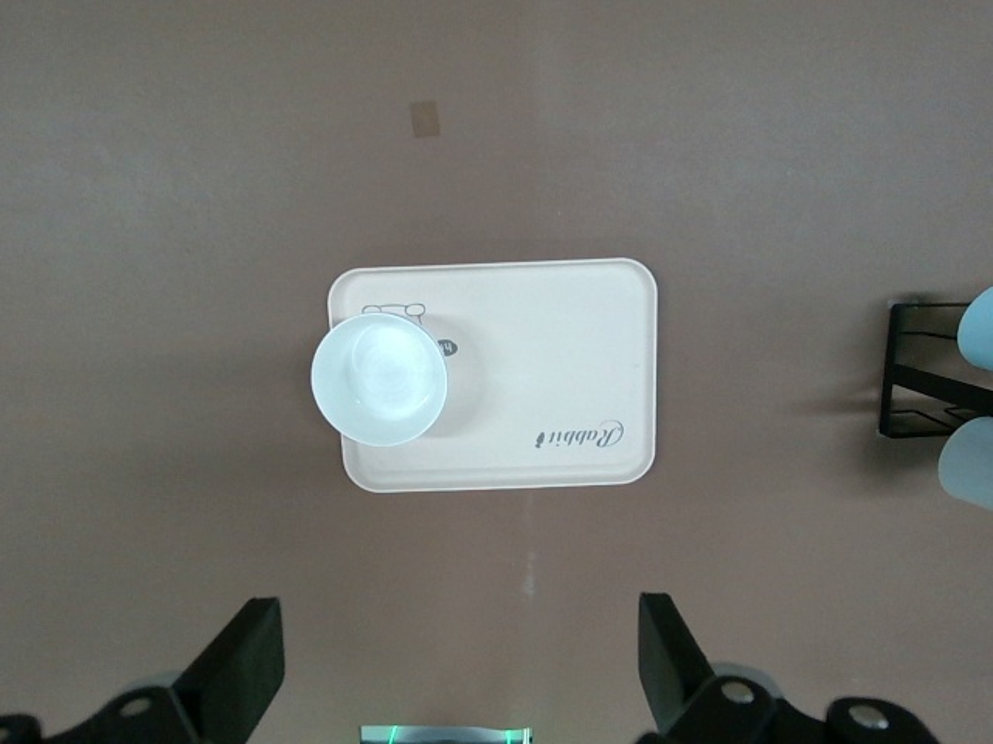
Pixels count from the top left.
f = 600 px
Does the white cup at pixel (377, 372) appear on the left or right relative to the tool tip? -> The white cup at pixel (377, 372)? left.
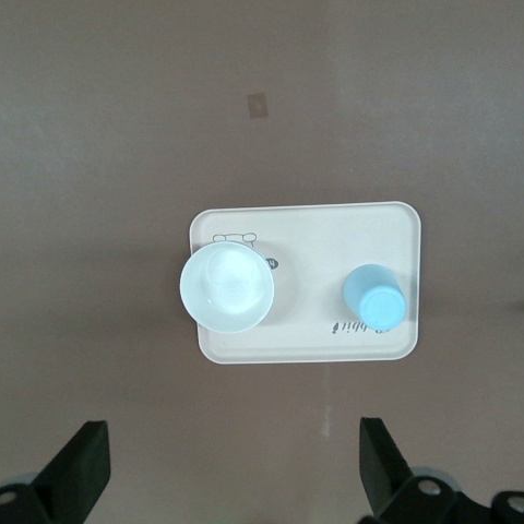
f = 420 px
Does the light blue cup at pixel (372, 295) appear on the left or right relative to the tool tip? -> The light blue cup at pixel (372, 295)? right.
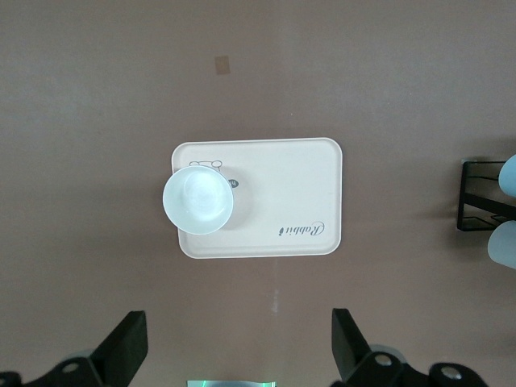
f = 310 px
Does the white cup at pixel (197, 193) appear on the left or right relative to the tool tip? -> The white cup at pixel (197, 193)? left.
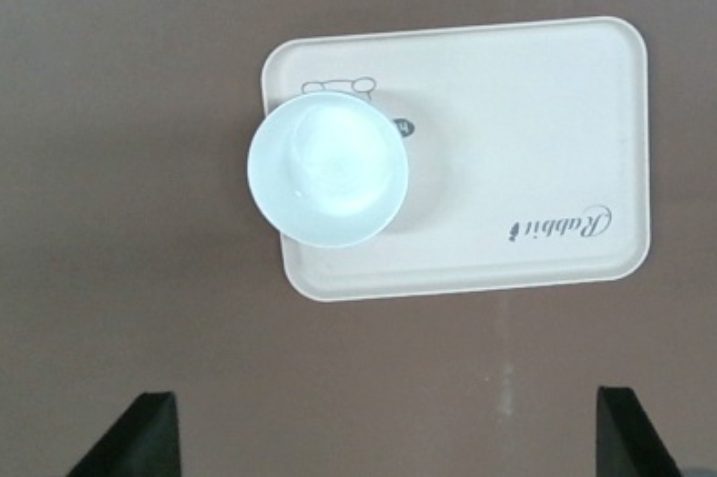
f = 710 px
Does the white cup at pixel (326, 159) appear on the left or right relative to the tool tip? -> The white cup at pixel (326, 159)? left.
